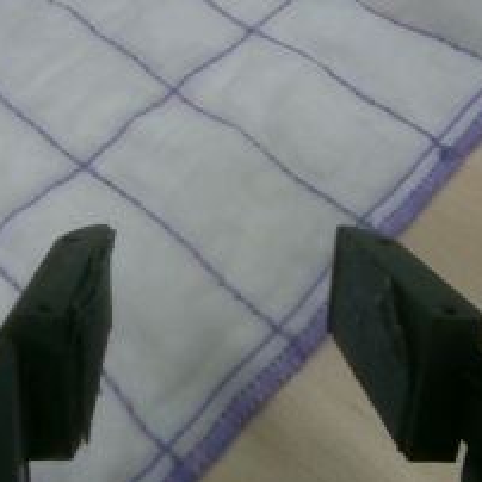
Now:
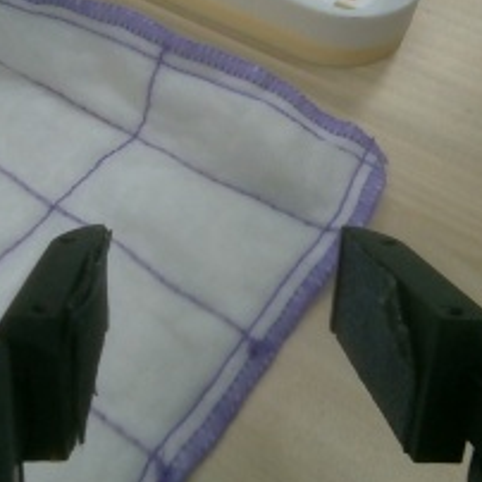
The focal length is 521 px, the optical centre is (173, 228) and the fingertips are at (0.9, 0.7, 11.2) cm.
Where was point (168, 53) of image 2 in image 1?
out of view
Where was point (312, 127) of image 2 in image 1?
out of view
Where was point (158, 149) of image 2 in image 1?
out of view
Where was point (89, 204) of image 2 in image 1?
[284, 31]
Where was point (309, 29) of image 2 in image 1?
out of view
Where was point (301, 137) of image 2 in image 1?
out of view
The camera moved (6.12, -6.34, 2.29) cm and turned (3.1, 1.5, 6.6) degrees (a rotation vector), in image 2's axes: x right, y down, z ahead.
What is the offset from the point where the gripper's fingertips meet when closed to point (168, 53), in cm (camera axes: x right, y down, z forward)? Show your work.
Same point in image 1: out of view, so can't triangulate
Estimated depth ≈ 22.9 cm
Right of the camera = (x - centre x) × depth / focal length = (168 - 173) × 22.9 / 521 = -0.2 cm
Down from the camera = (y - centre y) × depth / focal length = (53 - 228) × 22.9 / 521 = -7.7 cm
Offset = (right, down, depth) - fingertips = (-0.2, -7.7, 22.9) - (0.9, 0.7, 11.2) = (-1.1, -8.4, 11.7) cm
Would closing now pinch that exact spot? no
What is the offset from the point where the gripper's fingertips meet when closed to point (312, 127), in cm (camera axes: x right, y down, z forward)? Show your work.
Same point in image 1: out of view, so can't triangulate
Estimated depth ≈ 20.7 cm
Right of the camera = (x - centre x) × depth / focal length = (312 - 173) × 20.7 / 521 = 5.5 cm
Down from the camera = (y - centre y) × depth / focal length = (127 - 228) × 20.7 / 521 = -4.0 cm
Offset = (right, down, depth) - fingertips = (5.5, -4.0, 20.7) - (0.9, 0.7, 11.2) = (4.6, -4.7, 9.5) cm
Would closing now pinch that exact spot? no
